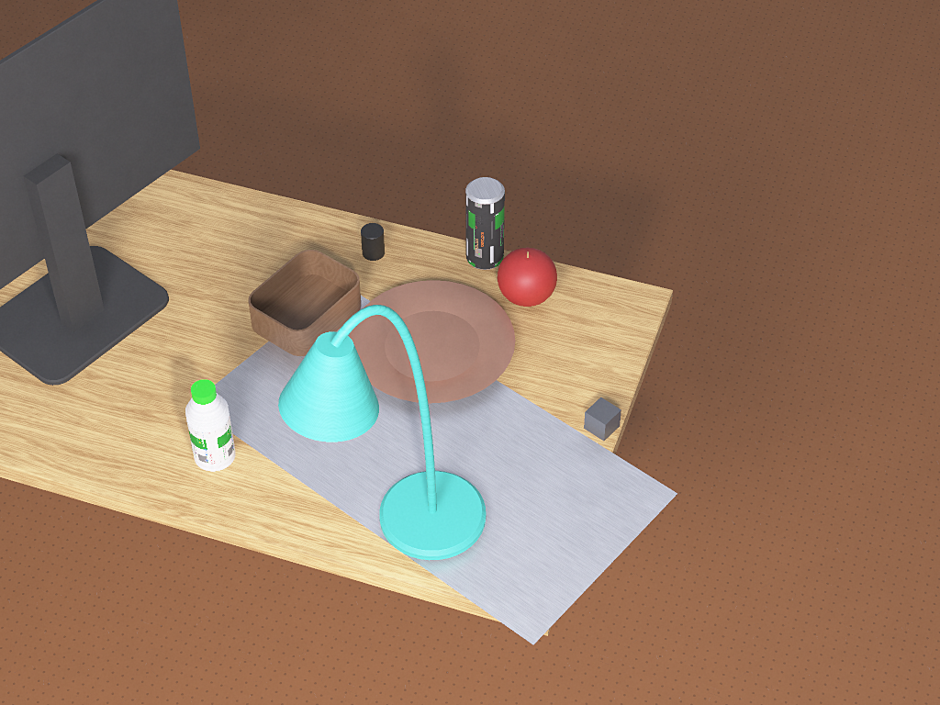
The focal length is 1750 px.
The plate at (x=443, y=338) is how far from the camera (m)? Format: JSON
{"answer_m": 2.36}

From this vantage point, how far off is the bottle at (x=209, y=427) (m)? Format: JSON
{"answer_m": 2.15}

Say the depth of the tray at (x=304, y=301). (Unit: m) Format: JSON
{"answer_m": 2.41}

